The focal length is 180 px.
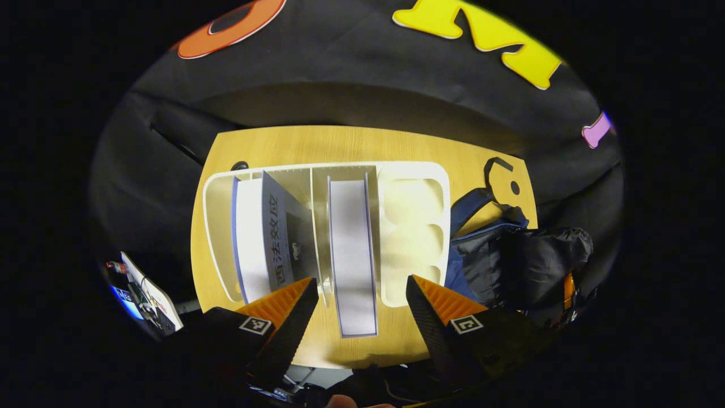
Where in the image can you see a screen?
(127,303)

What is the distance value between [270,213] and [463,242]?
0.368 metres

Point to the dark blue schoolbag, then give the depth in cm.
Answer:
[510, 260], 30.8 cm

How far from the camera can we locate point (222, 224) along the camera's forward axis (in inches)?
8.10

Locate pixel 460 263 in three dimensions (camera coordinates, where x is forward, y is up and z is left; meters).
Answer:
(0.332, -0.144, -0.213)

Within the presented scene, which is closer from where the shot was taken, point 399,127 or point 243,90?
point 243,90

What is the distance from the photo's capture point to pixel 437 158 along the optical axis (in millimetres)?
417

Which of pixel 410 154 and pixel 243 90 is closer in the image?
pixel 243 90

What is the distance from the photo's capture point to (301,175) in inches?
8.17

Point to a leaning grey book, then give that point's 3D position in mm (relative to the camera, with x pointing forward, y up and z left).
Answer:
[277,237], at (144, -32, 75)

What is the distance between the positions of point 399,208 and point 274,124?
1.309 ft

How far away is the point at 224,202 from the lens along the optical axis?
210 mm

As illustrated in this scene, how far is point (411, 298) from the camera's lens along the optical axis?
12.8 cm

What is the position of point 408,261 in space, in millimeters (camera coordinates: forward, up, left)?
(203, -77, -55)

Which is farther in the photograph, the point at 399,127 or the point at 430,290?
the point at 399,127

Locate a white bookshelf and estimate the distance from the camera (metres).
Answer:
(413, 169), 0.206 metres

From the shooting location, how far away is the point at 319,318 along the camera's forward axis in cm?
29.4

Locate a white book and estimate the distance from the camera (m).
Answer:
[252, 237], 0.114 m

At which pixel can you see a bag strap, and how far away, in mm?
[490,165], 436 mm

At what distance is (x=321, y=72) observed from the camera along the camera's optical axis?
218 mm

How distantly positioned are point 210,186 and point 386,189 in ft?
0.751

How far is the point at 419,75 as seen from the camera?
0.218 meters

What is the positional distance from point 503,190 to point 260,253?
610mm
